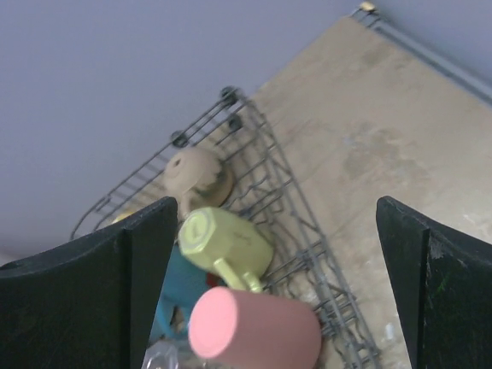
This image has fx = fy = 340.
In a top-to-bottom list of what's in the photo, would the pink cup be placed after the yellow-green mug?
yes

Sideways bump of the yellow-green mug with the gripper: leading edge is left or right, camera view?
left

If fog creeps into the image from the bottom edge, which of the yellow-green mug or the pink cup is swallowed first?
the pink cup

